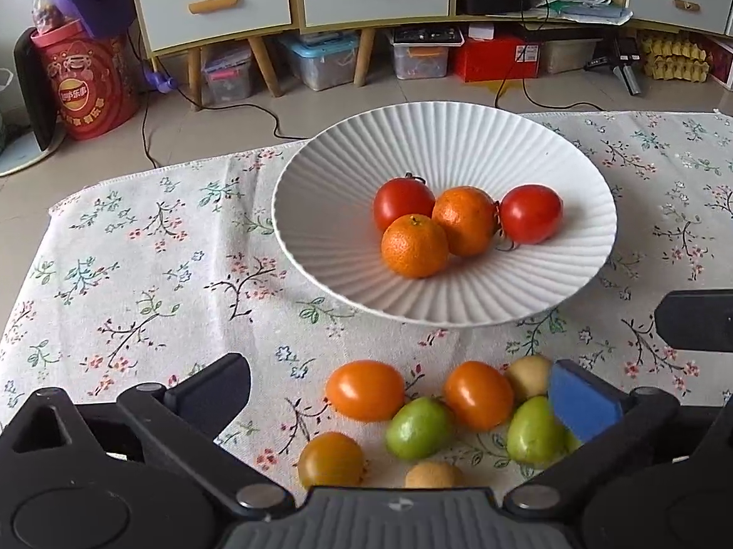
Query: If you swept your gaze across the photo from one side edge to the other, which edge, left or right, should you start from to reach the floral cloth seen at (157,272) as early as possible?
Result: Left
Query: Say someone nudges the tomato seen at (530,210) straight away from the middle of the picture. Would it slide left or right?
Result: Right
